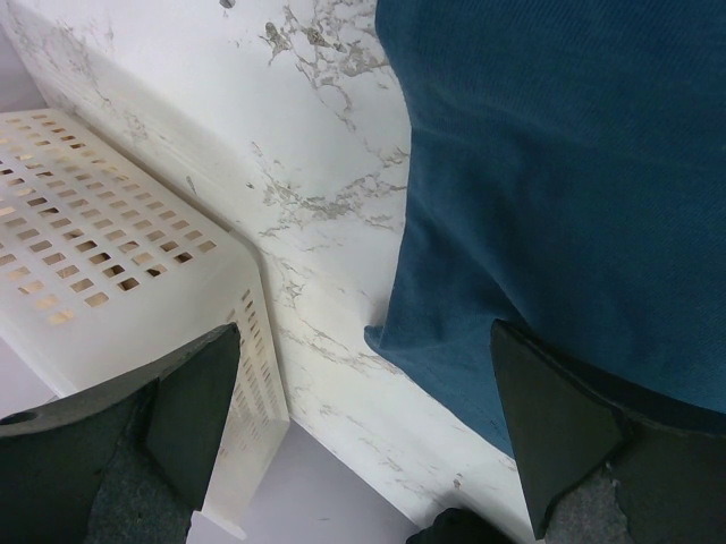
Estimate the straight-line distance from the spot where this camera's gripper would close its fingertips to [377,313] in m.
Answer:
0.05

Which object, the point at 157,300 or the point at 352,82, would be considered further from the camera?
the point at 157,300

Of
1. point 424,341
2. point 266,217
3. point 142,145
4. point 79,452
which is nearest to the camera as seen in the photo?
point 79,452

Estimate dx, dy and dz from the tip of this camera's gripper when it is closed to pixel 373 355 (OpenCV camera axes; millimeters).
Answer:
(4, 24, 82)

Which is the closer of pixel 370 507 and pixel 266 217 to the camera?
pixel 266 217

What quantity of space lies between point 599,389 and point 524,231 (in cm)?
4.7

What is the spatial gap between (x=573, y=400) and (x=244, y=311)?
191 mm

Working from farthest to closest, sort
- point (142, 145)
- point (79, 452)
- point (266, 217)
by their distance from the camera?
point (142, 145)
point (266, 217)
point (79, 452)

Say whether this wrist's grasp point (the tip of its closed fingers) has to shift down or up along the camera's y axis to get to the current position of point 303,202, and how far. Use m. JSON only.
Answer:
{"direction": "up", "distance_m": 0.048}

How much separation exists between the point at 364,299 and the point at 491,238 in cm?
8.6

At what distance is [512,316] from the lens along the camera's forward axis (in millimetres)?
140

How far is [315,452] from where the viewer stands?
0.49 metres

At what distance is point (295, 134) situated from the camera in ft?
0.51

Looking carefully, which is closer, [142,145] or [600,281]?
[600,281]

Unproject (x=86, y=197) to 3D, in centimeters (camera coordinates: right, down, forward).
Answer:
(-14.4, -3.9, 22.4)

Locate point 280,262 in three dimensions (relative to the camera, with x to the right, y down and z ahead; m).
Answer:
(-0.046, -0.006, 0.232)

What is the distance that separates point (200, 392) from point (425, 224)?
81mm

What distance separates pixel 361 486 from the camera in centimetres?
47.3

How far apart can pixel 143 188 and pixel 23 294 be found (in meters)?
0.10

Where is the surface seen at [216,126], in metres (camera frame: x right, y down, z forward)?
(-0.065, -0.062, 0.186)

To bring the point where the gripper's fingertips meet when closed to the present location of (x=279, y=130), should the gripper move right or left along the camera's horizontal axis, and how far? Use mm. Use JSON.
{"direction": "left", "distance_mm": 31}

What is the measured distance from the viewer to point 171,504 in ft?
0.32

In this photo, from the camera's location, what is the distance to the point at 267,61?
141 millimetres

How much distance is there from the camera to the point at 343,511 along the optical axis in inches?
18.16

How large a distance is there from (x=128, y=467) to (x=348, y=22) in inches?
4.40

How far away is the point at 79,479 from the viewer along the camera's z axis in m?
0.07

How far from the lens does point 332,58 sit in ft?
0.41
